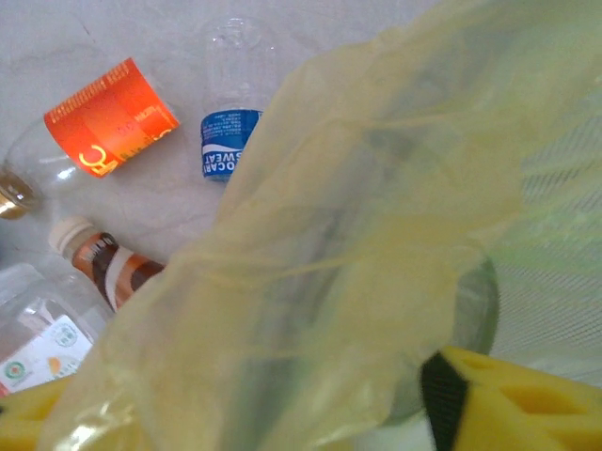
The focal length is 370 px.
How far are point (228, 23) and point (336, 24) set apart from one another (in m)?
0.100

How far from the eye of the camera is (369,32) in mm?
349

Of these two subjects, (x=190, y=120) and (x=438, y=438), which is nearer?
(x=438, y=438)

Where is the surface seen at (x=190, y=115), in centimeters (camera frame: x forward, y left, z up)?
(32.3, 9.3, 9.8)

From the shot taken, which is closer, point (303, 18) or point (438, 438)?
point (438, 438)

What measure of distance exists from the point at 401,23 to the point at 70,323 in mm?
383

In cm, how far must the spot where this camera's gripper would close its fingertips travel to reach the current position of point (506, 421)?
4.7

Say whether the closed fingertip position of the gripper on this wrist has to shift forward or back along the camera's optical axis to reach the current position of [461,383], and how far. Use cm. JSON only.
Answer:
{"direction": "back", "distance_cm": 2.3}

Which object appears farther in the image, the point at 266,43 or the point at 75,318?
the point at 266,43

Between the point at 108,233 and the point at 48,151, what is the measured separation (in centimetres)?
8.2

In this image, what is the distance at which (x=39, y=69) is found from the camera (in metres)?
0.307

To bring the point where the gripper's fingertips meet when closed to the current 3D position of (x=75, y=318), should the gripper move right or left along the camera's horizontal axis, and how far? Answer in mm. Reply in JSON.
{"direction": "left", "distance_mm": 159}

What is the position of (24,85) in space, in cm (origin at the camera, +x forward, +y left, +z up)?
(30.5, 22.7, 11.8)

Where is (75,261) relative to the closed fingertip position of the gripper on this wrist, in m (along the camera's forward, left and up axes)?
(0.183, 0.168, 0.009)

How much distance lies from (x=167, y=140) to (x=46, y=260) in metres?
0.141

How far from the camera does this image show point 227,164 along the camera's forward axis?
27.2cm

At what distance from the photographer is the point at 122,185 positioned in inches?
12.34

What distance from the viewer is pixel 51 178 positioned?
0.962 ft

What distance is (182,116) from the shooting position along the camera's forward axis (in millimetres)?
322

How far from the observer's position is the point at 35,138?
0.951 feet

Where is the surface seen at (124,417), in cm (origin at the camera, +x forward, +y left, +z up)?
(6.1, 2.9, -3.2)

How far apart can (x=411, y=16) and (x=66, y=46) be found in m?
0.314

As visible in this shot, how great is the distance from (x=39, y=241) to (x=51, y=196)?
0.126 feet

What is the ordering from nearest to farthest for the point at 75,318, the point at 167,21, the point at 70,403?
the point at 70,403, the point at 75,318, the point at 167,21

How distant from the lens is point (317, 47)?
341mm

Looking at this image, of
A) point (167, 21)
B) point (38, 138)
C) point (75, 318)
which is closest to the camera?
point (75, 318)

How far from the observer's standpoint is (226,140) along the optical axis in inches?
10.72
